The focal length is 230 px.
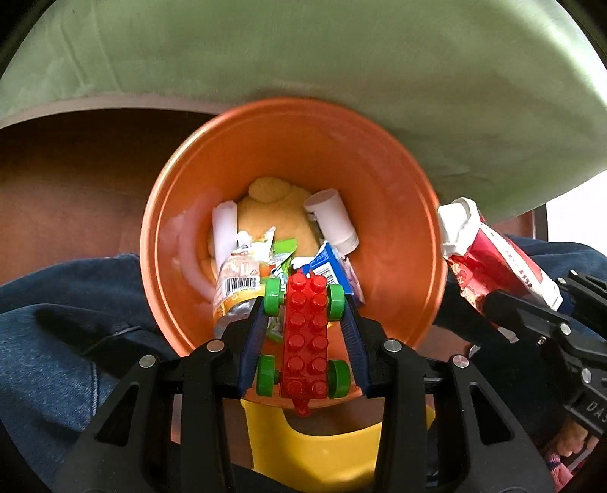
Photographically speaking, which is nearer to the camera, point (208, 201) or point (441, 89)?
point (441, 89)

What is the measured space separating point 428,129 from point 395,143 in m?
0.03

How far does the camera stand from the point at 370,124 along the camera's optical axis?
6.24 inches

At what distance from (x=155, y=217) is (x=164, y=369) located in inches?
3.73

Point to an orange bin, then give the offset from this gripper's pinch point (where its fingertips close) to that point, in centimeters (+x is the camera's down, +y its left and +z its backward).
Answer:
[399, 212], offset (-7.0, -9.6, -9.2)

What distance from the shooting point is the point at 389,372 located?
6.8 centimetres

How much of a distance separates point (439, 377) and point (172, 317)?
150 mm

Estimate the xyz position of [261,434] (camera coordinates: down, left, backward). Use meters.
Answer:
(0.281, 0.065, -0.260)

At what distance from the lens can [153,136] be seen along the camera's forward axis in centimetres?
36.2

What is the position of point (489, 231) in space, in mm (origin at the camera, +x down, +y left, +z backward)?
(-7, -89, -87)

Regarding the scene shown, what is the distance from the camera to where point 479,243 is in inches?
3.42

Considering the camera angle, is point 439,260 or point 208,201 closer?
point 439,260

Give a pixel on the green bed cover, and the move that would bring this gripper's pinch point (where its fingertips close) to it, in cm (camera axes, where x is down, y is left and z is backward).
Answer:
(342, 56), offset (-14.2, -2.1, 3.2)

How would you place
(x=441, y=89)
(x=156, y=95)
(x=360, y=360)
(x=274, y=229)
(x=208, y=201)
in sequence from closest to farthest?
(x=360, y=360) < (x=441, y=89) < (x=156, y=95) < (x=208, y=201) < (x=274, y=229)

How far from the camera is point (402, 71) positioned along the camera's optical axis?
98 millimetres

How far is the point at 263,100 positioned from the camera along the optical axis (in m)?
0.14

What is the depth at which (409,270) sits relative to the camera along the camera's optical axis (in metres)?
0.22

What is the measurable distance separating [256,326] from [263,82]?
0.493 ft

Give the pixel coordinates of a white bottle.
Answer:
(333, 220)

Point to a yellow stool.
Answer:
[327, 451]

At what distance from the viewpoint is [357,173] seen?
234 millimetres
